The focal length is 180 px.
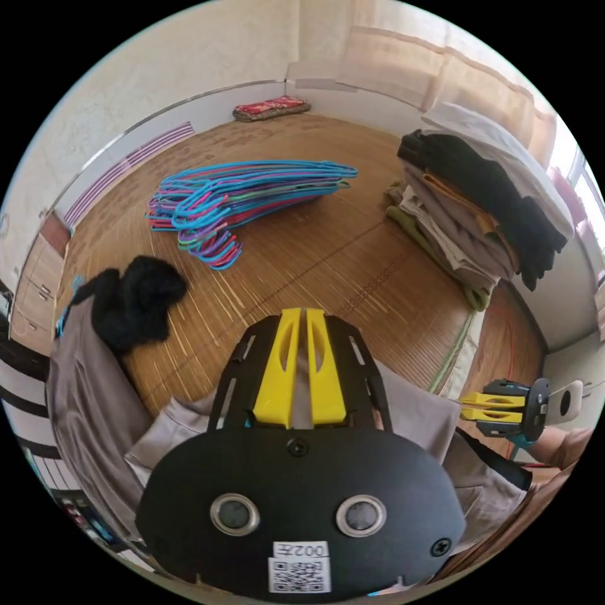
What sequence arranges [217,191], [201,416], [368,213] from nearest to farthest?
[201,416]
[217,191]
[368,213]

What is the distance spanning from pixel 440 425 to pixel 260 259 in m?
0.449

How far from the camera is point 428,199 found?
29.7cm

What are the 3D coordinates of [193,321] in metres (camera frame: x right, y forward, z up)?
(-0.209, 0.291, -0.028)

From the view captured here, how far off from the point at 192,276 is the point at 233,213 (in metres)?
0.160

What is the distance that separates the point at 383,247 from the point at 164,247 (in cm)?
55.8

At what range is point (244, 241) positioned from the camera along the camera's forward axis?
371mm

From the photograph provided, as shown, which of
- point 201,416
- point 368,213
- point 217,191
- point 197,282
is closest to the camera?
point 201,416

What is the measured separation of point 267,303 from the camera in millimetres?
307

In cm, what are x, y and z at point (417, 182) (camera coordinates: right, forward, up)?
(24.8, 28.9, 27.4)

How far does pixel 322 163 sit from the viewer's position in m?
0.322

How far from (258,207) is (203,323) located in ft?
0.890

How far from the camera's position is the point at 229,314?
0.298 meters

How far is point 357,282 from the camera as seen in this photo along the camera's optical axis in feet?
1.076

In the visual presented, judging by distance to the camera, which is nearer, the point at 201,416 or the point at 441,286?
the point at 201,416

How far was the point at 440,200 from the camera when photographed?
0.269m

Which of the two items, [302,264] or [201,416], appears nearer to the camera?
[201,416]

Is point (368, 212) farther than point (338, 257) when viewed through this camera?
Yes

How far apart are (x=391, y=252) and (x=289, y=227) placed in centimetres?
23.9

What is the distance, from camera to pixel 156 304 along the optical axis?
260 millimetres

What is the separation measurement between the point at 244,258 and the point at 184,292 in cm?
14.1

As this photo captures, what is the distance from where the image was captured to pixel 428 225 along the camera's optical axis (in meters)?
0.334

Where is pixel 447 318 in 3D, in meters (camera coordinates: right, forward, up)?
(0.295, 0.299, -0.025)
